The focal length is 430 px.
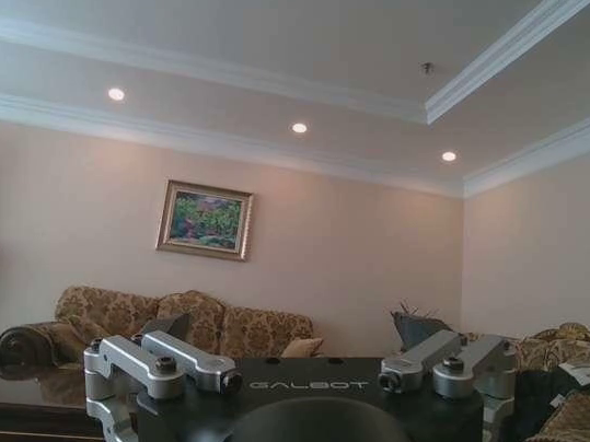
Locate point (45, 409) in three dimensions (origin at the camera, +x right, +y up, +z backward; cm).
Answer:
(-89.7, -68.0, -147.5)

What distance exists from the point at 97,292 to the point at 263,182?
67.96 inches

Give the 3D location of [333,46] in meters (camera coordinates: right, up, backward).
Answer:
(0.241, 1.114, -2.738)

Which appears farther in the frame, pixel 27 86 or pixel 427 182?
pixel 427 182

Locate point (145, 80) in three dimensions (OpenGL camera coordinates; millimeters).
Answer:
(-1126, 1055, -3142)

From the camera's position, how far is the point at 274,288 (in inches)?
151.62

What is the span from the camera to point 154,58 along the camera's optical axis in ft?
9.635

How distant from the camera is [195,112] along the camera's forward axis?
359.2 centimetres

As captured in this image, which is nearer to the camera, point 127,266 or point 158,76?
point 158,76

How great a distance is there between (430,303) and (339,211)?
49.10 inches

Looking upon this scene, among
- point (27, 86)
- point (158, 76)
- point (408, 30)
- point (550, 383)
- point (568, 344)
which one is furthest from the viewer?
point (27, 86)

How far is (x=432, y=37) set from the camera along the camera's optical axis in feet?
8.429

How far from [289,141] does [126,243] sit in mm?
1731

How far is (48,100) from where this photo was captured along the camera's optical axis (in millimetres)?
3600

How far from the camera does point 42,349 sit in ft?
8.327

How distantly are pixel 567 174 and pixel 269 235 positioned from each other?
7.965 feet

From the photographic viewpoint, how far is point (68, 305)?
313.5 cm

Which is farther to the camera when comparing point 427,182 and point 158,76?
point 427,182

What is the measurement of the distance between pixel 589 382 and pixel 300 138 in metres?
2.866

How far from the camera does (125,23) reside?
2661 millimetres

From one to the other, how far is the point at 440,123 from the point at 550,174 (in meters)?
0.987

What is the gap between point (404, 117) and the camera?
132.25 inches

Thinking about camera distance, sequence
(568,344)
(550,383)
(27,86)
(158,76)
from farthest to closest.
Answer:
(27,86), (158,76), (568,344), (550,383)
